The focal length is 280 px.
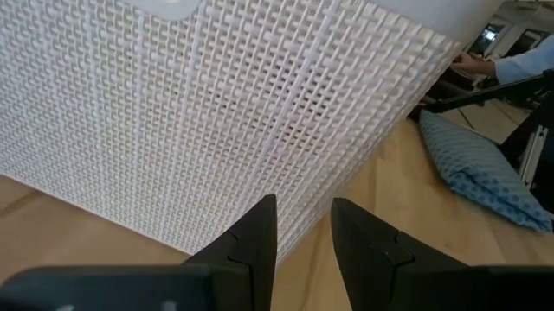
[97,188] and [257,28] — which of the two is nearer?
[257,28]

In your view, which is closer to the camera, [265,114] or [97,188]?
[265,114]

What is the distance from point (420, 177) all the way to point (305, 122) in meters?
0.377

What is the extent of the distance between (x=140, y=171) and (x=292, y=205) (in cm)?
8.6

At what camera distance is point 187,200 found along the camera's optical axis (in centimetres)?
16.1

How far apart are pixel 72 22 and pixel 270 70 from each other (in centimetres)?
8.7

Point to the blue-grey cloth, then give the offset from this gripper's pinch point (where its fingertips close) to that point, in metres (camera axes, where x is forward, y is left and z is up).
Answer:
[472, 164], offset (0.332, -0.296, 0.009)

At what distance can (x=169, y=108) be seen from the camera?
130 mm

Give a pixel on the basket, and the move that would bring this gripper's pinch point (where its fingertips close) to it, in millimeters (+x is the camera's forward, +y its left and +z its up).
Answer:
[217,113], offset (17, 38, 39)

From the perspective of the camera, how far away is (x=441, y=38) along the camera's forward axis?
9.3cm

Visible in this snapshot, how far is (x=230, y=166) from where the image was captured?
0.464ft

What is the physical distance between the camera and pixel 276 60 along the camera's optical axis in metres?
0.109

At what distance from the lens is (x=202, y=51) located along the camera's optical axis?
0.114m

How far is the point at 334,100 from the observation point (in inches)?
4.41

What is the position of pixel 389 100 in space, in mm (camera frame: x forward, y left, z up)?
(108, -43, 22)

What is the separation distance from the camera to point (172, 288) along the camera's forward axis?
35mm

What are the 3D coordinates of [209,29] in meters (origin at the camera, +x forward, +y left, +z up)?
(0.108, 0.027, 0.050)

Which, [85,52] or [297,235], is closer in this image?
[85,52]

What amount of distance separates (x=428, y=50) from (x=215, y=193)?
0.119 metres
